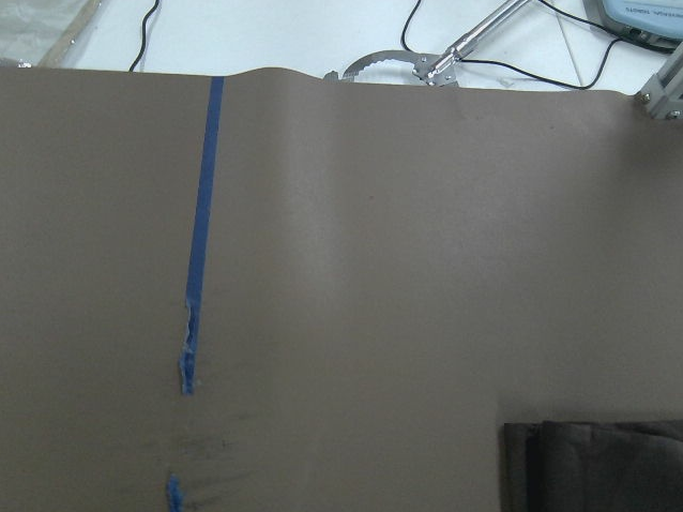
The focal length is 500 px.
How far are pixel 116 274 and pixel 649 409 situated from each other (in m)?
0.351

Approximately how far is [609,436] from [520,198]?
175 millimetres

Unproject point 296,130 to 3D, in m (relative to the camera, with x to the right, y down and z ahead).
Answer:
(-0.036, -0.099, 0.391)

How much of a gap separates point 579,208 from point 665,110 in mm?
130

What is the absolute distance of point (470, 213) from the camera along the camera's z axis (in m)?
0.369

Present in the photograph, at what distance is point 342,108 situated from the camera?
1.332ft

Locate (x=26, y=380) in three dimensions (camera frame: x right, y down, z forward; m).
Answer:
(-0.183, 0.073, 0.288)

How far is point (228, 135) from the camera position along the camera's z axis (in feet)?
1.256

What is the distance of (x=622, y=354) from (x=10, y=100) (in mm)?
480

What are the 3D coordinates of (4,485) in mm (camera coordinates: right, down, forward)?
(-179, 122, 262)

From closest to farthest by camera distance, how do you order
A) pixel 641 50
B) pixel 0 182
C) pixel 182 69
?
pixel 0 182 → pixel 182 69 → pixel 641 50

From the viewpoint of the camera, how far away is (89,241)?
0.333 meters

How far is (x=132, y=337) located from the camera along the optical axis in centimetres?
30.5

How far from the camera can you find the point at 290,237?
34.7 centimetres

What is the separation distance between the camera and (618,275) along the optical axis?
1.167ft

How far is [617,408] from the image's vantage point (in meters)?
0.310

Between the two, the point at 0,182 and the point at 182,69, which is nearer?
the point at 0,182

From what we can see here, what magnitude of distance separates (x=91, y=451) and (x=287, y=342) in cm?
12.3

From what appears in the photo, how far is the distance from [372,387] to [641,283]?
211 mm

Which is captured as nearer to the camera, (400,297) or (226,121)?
(400,297)

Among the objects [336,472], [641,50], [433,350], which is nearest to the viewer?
[336,472]

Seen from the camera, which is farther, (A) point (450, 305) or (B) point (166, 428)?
(A) point (450, 305)

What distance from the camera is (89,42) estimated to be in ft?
1.837
